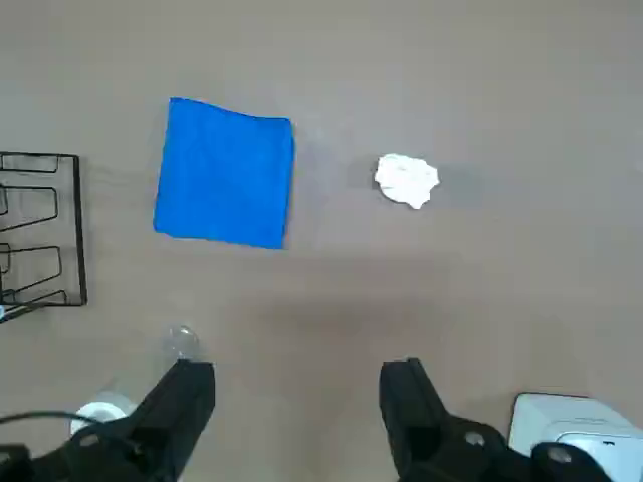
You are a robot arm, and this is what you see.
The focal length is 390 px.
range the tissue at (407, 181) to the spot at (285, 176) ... 17.1 cm.
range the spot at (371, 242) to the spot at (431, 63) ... 26.7 cm.
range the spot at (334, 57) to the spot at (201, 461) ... 65.9 cm.
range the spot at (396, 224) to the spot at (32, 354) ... 59.9 cm.
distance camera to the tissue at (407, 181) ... 54.7 cm.
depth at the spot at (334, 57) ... 54.2 cm.
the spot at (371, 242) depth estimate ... 58.1 cm.
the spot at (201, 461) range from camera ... 63.0 cm.
